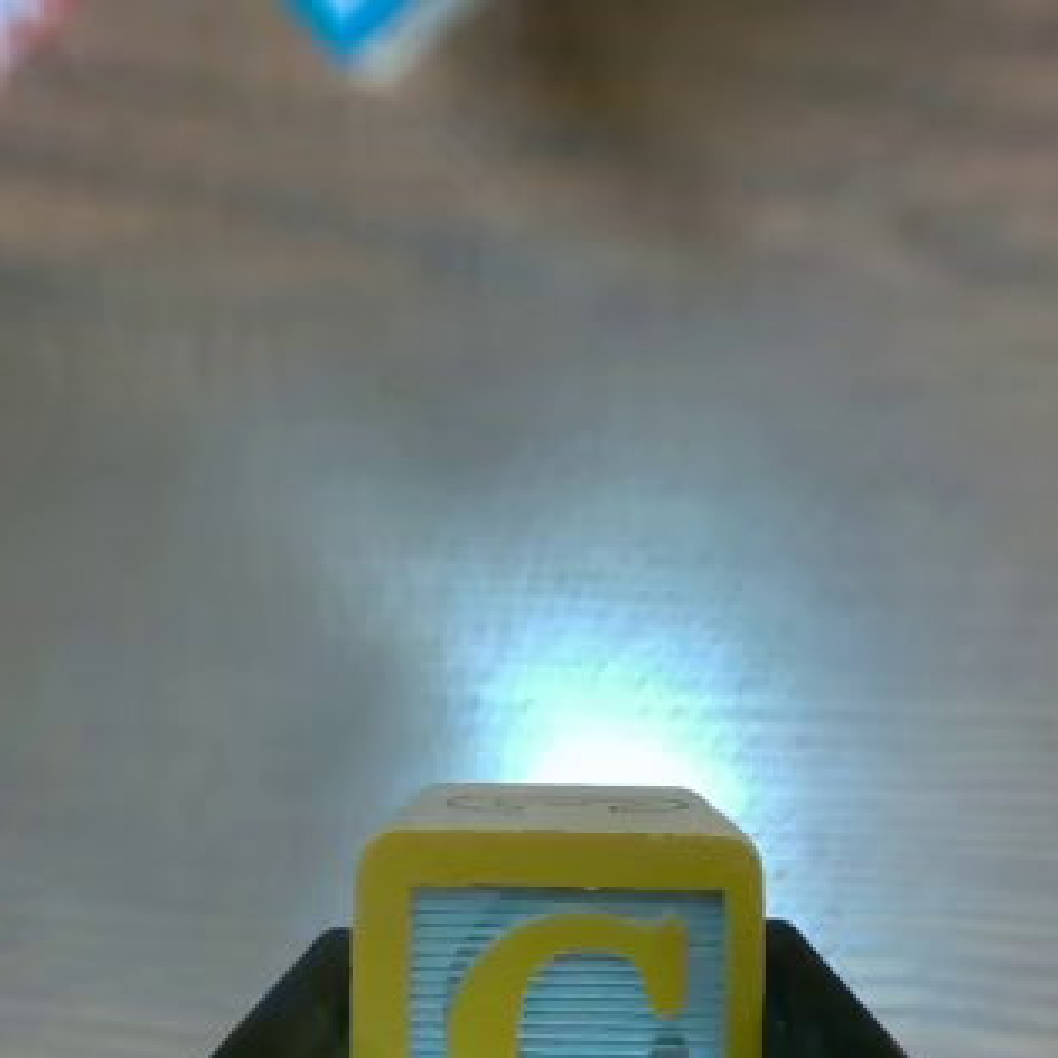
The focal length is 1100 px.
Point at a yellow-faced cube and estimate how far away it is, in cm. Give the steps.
Pixel: (562, 905)
Edges: (354, 997), (760, 997)
Span in the image = 760 - 354 = 406 px
True span ≈ 2.9 cm
Depth = focal length × true span / span in the image = 1100 × 2.9 / 406 = 7.9 cm
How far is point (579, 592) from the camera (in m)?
0.21
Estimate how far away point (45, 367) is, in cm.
19.5
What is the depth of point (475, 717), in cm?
21.7
